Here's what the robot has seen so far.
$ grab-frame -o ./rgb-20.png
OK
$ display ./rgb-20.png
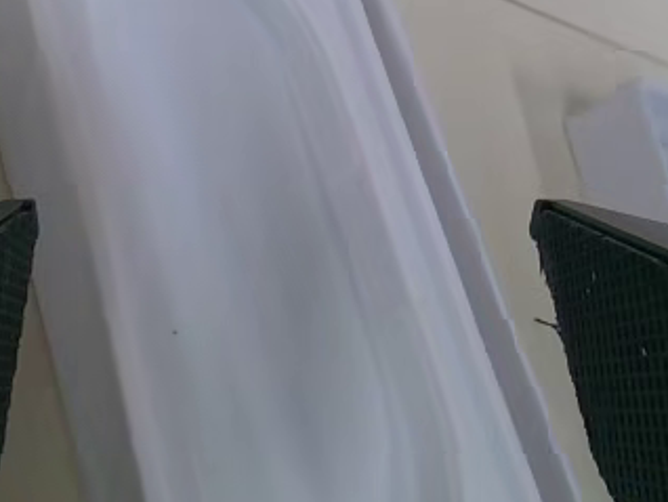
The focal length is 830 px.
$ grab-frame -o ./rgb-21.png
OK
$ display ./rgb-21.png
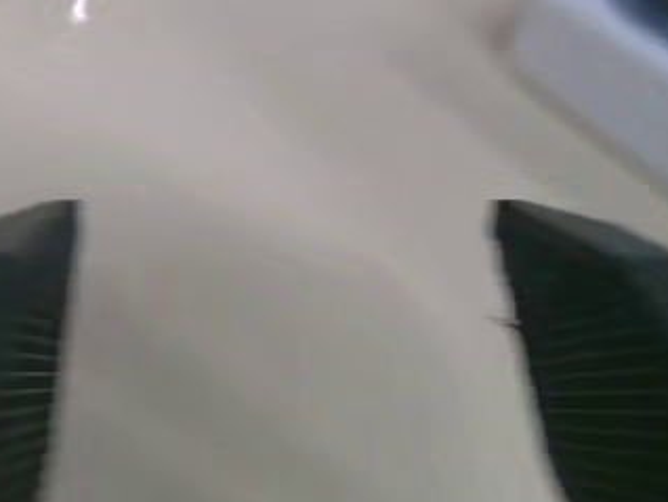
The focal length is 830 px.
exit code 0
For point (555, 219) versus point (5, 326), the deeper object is point (555, 219).
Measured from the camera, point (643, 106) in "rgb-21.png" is 0.199 meters away.
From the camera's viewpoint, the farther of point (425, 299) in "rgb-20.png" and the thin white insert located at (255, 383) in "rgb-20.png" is point (425, 299) in "rgb-20.png".
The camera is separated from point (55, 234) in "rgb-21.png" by 0.087 meters.
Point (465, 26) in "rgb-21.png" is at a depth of 0.222 meters.
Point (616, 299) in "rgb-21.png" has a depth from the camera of 0.080 meters.
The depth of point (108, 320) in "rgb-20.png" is 0.103 meters.
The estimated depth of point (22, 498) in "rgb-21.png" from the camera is 0.075 meters.
